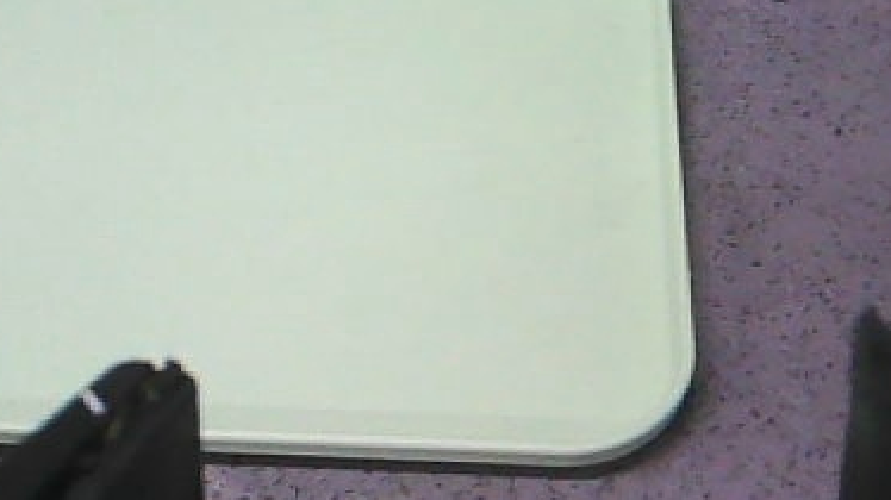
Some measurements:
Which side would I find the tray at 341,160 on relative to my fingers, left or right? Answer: Left.
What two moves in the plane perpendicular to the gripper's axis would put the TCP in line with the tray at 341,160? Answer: Left: 0.054 meters, down: 0.080 meters.
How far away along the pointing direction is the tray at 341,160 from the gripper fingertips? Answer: ~0.261 meters.
